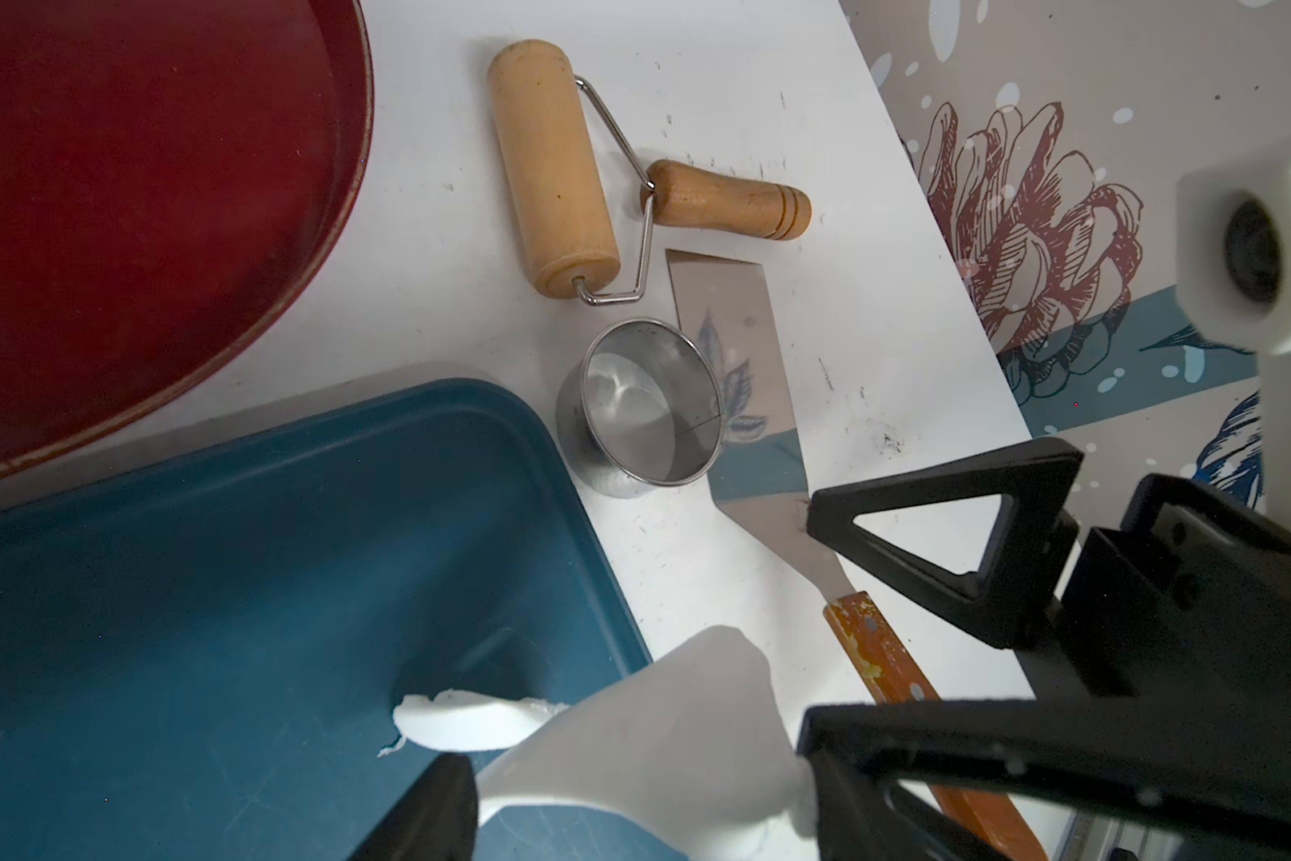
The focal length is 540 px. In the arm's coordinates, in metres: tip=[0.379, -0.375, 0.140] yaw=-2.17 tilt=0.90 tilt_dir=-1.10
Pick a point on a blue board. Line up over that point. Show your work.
Blue board: at (163, 641)
Going straight down, the gripper lands at: (539, 733)
Error right in the image ≈ -0.090 m
Error up in the image ≈ 0.022 m
Image right, in the arm's axes = (cos(yaw), sin(yaw)) = (cos(-2.17), sin(-2.17)) = (-0.564, -0.826)
Image up, in the arm's axes = (-sin(yaw), cos(yaw)) = (0.826, -0.564)
Move = error right × image right + error up × image up = -0.090 × (-0.564, -0.826) + 0.022 × (0.826, -0.564) = (0.069, 0.062) m
New position = tip + move = (0.379, -0.375) + (0.069, 0.062) = (0.448, -0.313) m
Distance to move = √(0.069² + 0.062²) = 0.093 m
Lined up already (within 0.02 m)? 0.093 ≥ 0.02, so no
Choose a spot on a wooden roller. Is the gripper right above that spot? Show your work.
Wooden roller: at (530, 77)
Going straight down, the gripper lands at: (539, 733)
Error right in the image ≈ -0.006 m
Error up in the image ≈ 0.233 m
Image right, in the arm's axes = (cos(yaw), sin(yaw)) = (cos(-2.17), sin(-2.17)) = (-0.564, -0.826)
Image up, in the arm's axes = (-sin(yaw), cos(yaw)) = (0.826, -0.564)
Move = error right × image right + error up × image up = -0.006 × (-0.564, -0.826) + 0.233 × (0.826, -0.564) = (0.196, -0.126) m
New position = tip + move = (0.379, -0.375) + (0.196, -0.126) = (0.575, -0.501) m
Distance to move = √(0.196² + (-0.126)²) = 0.233 m
Lined up (within 0.02 m)? 0.233 ≥ 0.02, so no
